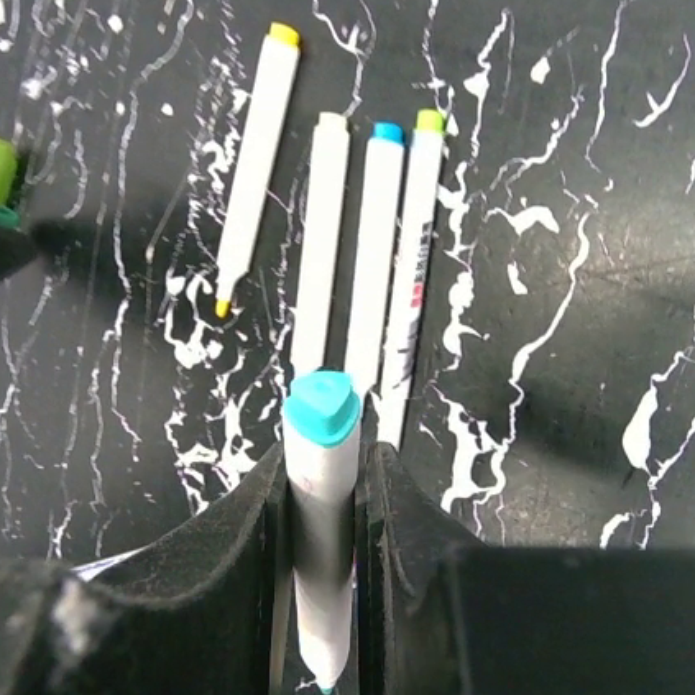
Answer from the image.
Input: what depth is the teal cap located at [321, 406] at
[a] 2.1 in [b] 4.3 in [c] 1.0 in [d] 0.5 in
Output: b
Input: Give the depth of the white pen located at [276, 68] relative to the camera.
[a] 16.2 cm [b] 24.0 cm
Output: b
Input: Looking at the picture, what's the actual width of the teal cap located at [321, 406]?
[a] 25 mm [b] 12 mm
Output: b
